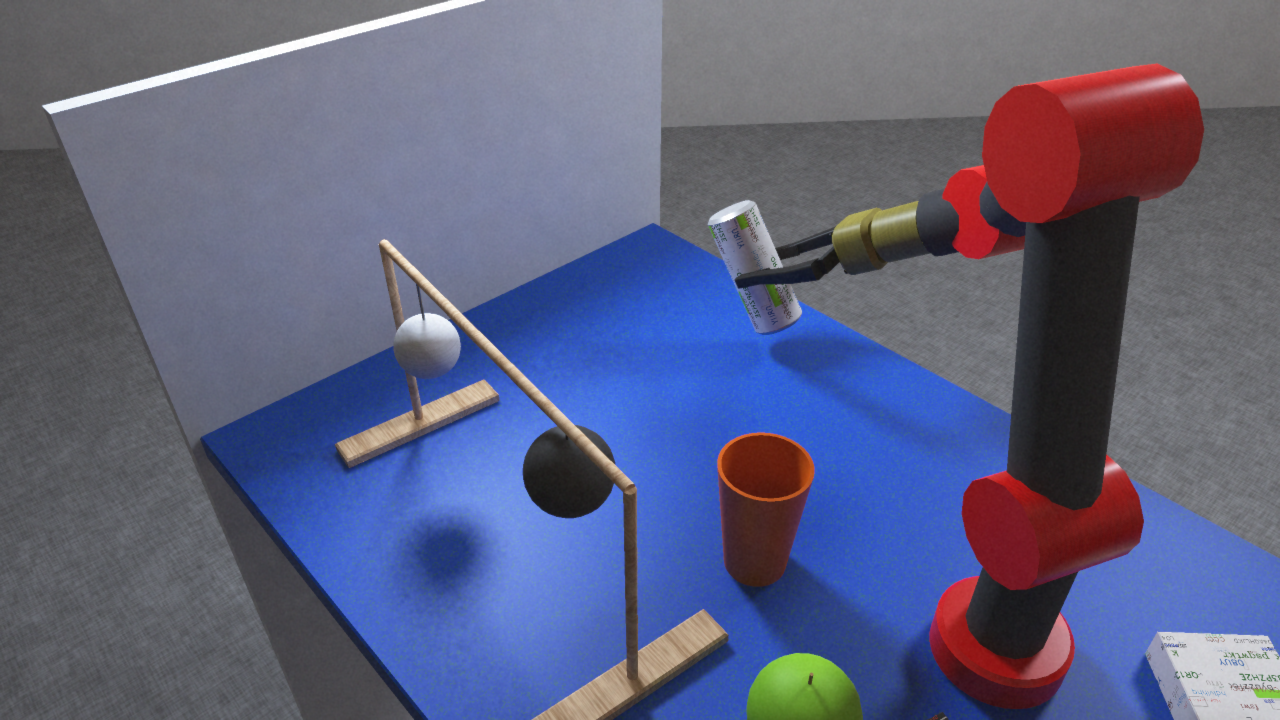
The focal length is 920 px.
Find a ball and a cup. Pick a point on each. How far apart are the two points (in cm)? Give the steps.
Ball: pixel (565, 474), depth ≈ 59.2 cm
Cup: pixel (757, 519), depth ≈ 68.8 cm
Gap in the image plane ≈ 14.3 cm
Depth gap = 68.8 − 59.2 = 9.6 cm
Straight-line distance = √(gap in the image plane² + depth gap²) = √(14.3² + 9.6²) = 17.2 cm
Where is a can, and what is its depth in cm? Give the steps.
Pixel: (752, 255)
Edges: (728, 207), (782, 329)
Size in the image = √((782 − 728)² + (329 − 207)²) = 133 px
Real size ≈ 13.7 cm
Distance from the camera = focal length × real size ÷ size in the image = 920 × 13.7 ÷ 133 = 94.8 cm
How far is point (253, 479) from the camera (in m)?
0.846
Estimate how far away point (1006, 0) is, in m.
3.008
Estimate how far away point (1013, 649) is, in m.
0.650
